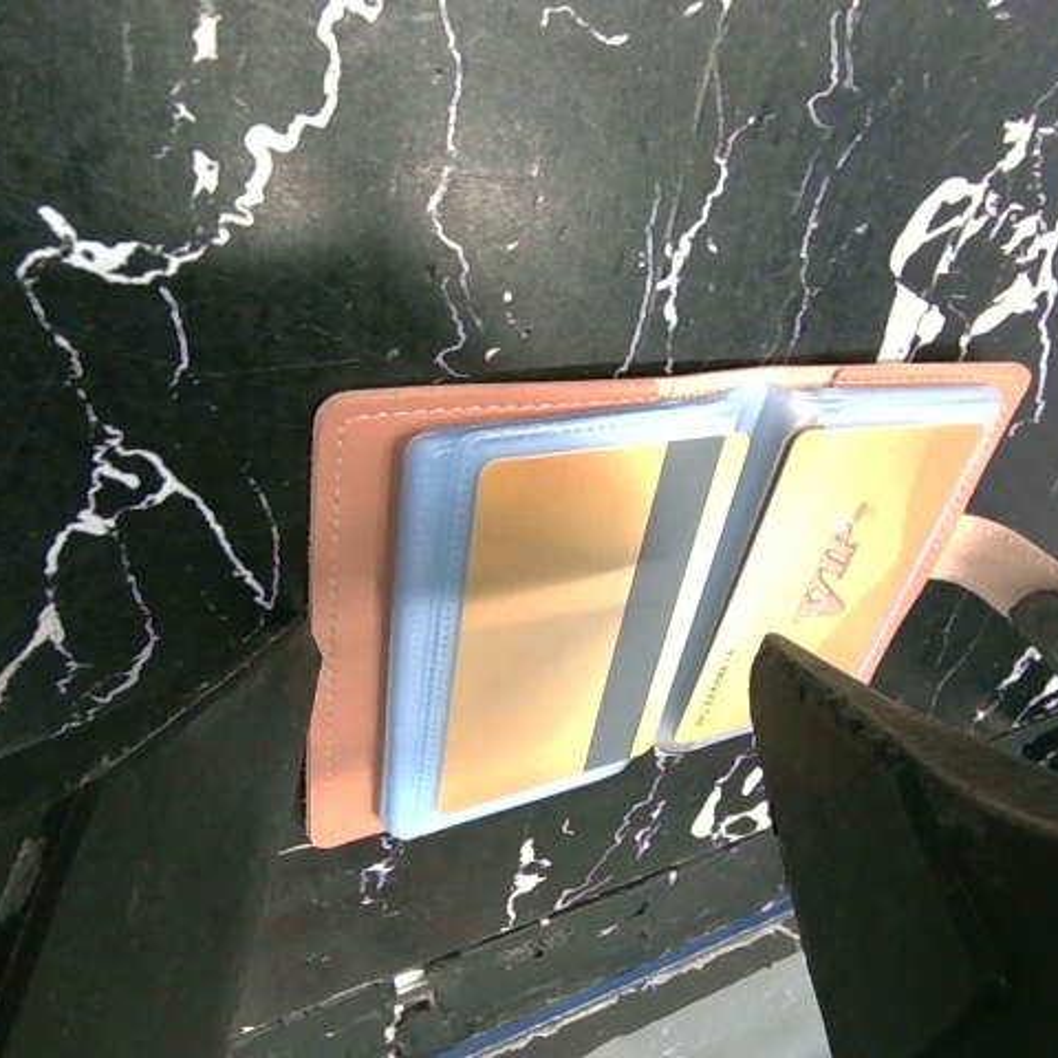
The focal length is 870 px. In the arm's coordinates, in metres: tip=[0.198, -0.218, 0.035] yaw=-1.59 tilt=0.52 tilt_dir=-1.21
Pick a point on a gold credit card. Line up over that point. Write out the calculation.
Gold credit card: at (585, 541)
Where the gripper would land: (507, 616)
Offset right in the image: about 0.015 m
Offset up in the image: about 0.011 m
Image right, in the arm's axes = (cos(yaw), sin(yaw)) = (cos(-1.59), sin(-1.59)) = (-0.019, -1.000)
Image up, in the arm's axes = (-sin(yaw), cos(yaw)) = (1.000, -0.019)
Move = offset right * image right + offset up * image up = 0.015 * (-0.019, -1.000) + 0.011 * (1.000, -0.019) = (0.011, -0.015) m
Target = tip + move = (0.198, -0.218) + (0.011, -0.015) = (0.209, -0.233) m
Distance to move = sqrt(0.011^2 + (-0.015)^2) = 0.019 m
Lined up before the move (within 0.02 m)? 0.019 < 0.02, so yes
